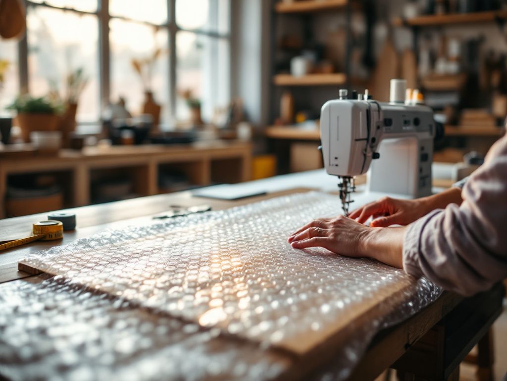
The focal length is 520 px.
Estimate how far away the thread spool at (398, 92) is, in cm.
170.9
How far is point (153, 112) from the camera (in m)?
3.980
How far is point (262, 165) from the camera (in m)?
4.652
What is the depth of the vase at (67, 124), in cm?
324.2
